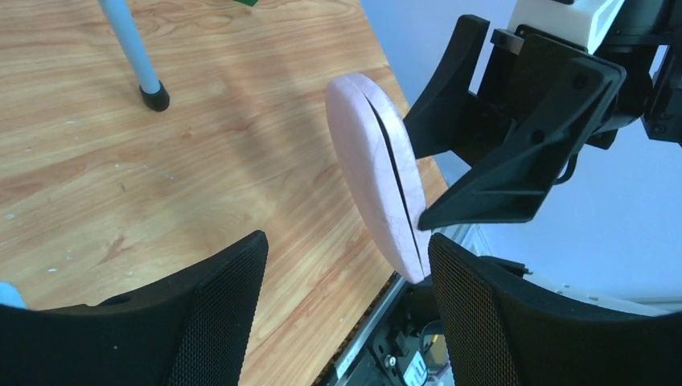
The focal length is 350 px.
Operator: Quick one: depth of point (206, 65)? (Unit: centimetres)
Robot: It's roughly 33.8 centimeters from the lens.
Operator: Need to know if point (560, 164) is further from the camera than point (413, 46). Reply YES or NO.
Robot: NO
Operator: What's the distance between point (206, 65) and point (630, 51)? (Unit: centimetres)
Robot: Close to 35.0 centimeters.
